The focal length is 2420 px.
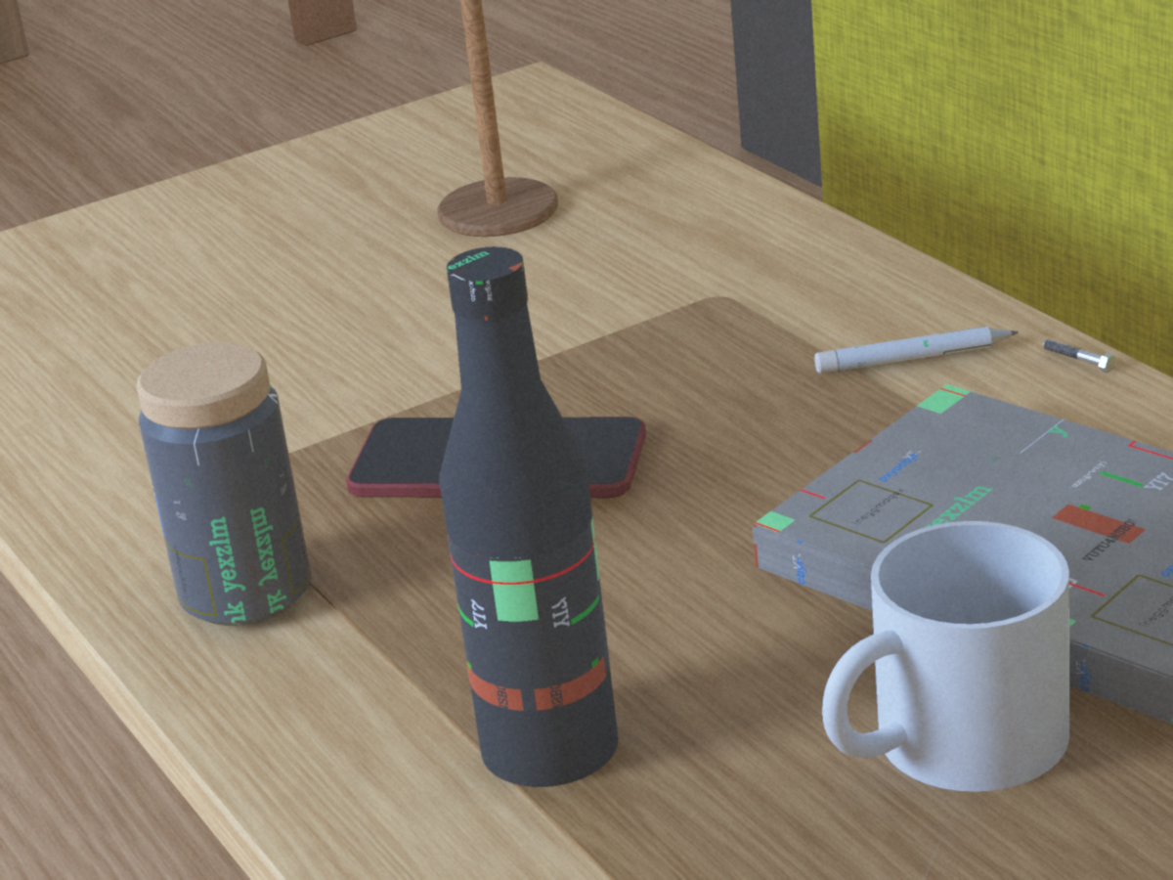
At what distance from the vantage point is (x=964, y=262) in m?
1.845

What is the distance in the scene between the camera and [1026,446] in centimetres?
117.8

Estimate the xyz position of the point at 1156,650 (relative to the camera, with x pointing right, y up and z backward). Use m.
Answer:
(0.241, -0.089, -1.022)

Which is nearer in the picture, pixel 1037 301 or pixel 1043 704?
pixel 1043 704

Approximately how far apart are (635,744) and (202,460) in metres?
0.239

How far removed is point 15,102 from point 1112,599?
11.180ft

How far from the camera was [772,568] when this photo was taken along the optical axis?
3.757ft

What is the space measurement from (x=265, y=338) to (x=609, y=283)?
0.677ft

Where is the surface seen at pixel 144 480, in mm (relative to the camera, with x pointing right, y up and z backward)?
(-236, -22, -1291)

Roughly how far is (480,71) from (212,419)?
467mm

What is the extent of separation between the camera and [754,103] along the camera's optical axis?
11.799 feet

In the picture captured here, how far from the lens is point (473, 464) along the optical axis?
3.132 feet

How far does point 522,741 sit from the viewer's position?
101.1cm

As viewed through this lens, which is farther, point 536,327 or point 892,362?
point 536,327

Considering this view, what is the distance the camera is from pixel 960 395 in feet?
4.030

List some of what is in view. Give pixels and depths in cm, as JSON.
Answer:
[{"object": "jar", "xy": [223, 483], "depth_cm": 110.9}, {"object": "bottle", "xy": [522, 544], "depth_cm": 96.2}]

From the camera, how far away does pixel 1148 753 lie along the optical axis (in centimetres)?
100.0
